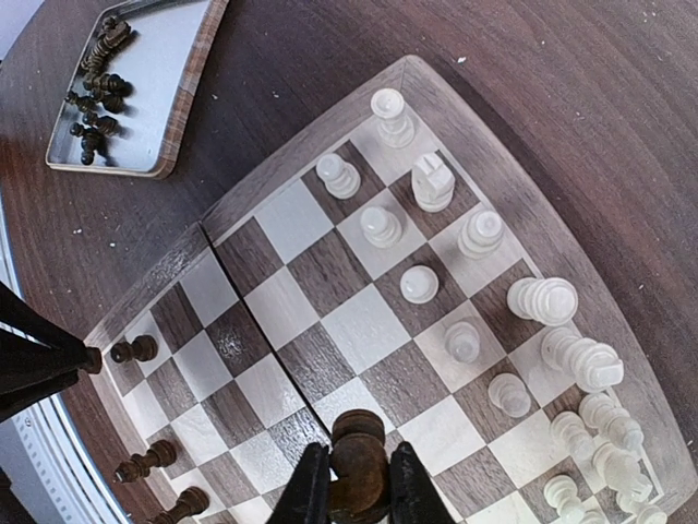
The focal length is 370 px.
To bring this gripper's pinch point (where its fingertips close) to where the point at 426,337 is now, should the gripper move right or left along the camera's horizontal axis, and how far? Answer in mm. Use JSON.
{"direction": "right", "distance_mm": 30}

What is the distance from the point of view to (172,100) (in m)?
0.211

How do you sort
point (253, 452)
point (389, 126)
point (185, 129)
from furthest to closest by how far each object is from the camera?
1. point (185, 129)
2. point (253, 452)
3. point (389, 126)

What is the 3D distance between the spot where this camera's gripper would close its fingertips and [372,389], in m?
0.068

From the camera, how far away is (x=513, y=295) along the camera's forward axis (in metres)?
0.143

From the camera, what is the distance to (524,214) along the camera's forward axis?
0.150m

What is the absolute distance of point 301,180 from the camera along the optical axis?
0.174 m

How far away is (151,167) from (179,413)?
0.166 m

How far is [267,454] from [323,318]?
0.080 meters

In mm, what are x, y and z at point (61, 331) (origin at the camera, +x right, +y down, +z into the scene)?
(-163, 40, 158)

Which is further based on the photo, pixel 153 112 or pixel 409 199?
pixel 153 112

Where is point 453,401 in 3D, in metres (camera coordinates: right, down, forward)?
(0.043, 0.062, 0.151)

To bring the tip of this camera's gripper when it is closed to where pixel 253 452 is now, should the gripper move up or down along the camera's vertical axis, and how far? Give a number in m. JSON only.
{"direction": "down", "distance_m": 0.047}

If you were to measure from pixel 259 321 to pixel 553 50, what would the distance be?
0.734 feet

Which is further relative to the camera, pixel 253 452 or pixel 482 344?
pixel 253 452

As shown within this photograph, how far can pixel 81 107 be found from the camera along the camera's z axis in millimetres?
249

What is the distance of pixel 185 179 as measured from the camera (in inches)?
8.75

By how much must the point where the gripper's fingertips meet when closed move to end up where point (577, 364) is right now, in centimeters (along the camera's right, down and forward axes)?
(7.1, -2.1, 1.0)

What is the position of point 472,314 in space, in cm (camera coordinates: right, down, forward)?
(5.1, 2.4, 15.2)

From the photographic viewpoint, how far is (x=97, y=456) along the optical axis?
233 millimetres

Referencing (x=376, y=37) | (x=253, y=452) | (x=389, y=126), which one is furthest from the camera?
(x=376, y=37)

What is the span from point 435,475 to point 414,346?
64 mm

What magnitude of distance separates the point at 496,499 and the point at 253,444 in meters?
0.125

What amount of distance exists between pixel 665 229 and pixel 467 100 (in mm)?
133

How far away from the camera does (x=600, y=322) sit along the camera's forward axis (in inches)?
5.46

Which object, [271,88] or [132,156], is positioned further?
[132,156]

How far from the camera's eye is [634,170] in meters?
0.159
